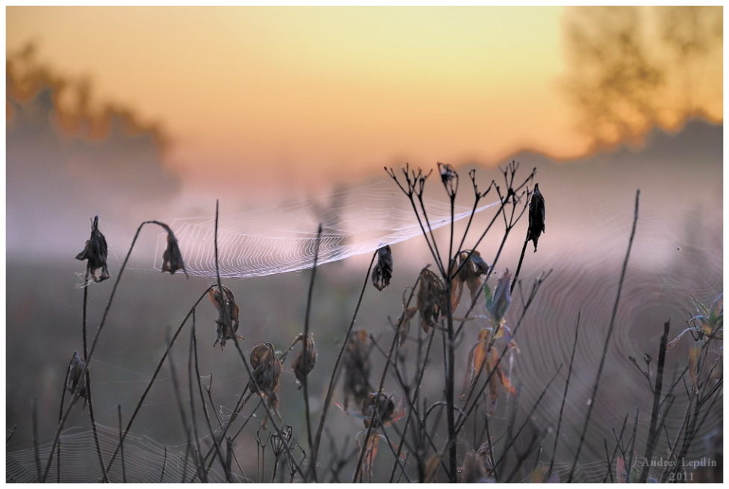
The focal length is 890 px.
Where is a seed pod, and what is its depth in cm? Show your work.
Position in the image: (357, 368)
Edge pixels: (355, 402), (360, 329)
Apparent span = sqrt((360 - 355)**2 + (402 - 329)**2) = 73 px
Actual span ~ 8.0 cm
Depth = focal length * actual span / apparent span = 890 * 8.0 / 73 = 97.5 cm
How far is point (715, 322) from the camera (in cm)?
117.2
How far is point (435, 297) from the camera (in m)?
1.059
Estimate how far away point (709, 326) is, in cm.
117.3
